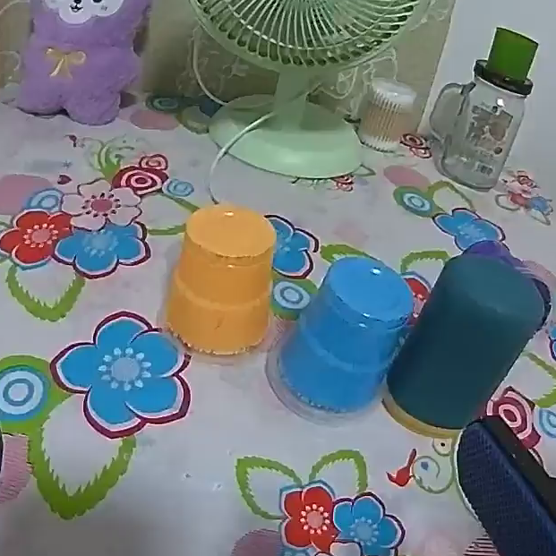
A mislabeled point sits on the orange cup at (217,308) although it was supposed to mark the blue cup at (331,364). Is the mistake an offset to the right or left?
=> Left.
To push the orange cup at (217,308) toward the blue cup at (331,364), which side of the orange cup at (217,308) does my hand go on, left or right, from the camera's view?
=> Left.
